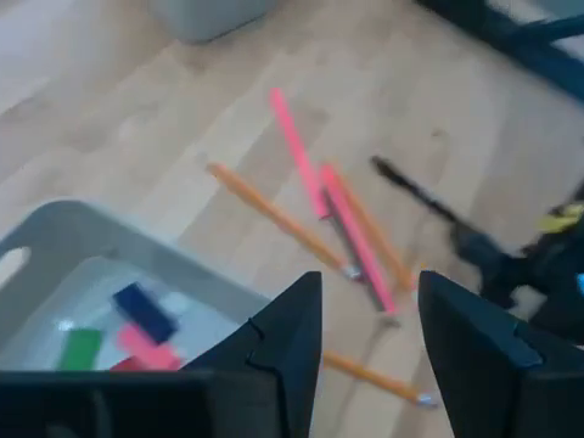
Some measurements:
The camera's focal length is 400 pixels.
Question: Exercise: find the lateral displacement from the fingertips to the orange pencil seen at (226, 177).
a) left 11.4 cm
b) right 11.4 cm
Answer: a)

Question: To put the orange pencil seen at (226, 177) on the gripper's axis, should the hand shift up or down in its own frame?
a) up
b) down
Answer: b)

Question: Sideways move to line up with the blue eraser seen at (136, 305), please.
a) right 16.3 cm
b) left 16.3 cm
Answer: b)

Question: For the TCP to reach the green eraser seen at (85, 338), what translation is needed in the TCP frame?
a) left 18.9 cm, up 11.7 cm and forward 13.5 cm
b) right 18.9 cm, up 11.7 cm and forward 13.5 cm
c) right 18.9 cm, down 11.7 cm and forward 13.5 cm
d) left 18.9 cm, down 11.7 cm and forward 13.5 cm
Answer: d)

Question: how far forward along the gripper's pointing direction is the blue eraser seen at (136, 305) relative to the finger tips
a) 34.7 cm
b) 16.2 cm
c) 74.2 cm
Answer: b)

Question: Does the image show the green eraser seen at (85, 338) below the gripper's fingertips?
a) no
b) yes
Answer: b)

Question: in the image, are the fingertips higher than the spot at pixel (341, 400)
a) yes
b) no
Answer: a)

